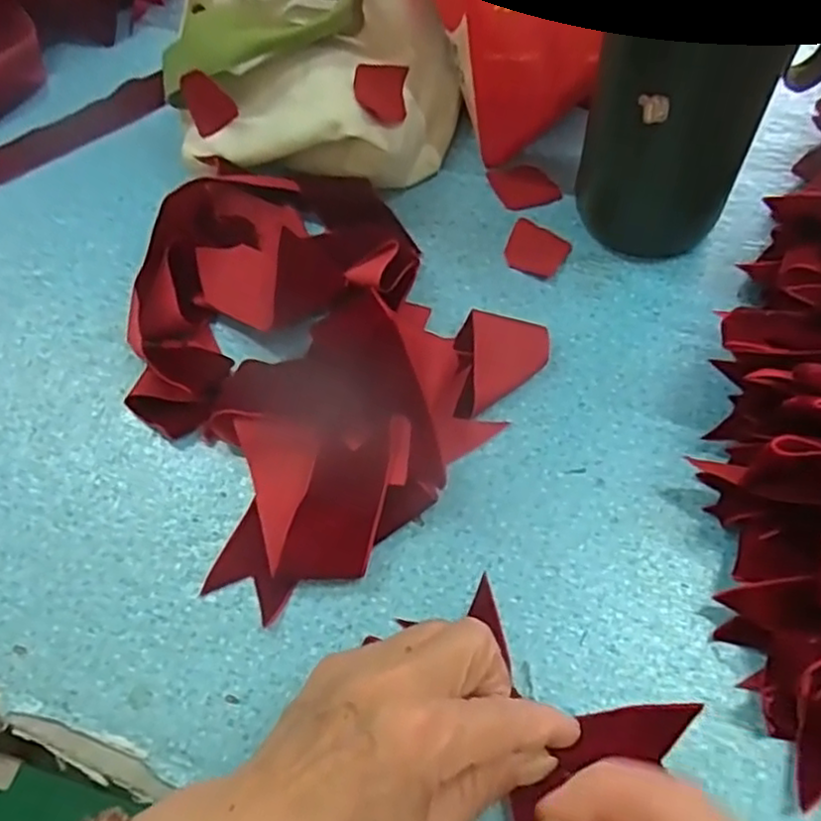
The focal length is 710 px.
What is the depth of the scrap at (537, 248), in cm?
41.2
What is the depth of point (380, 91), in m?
0.401
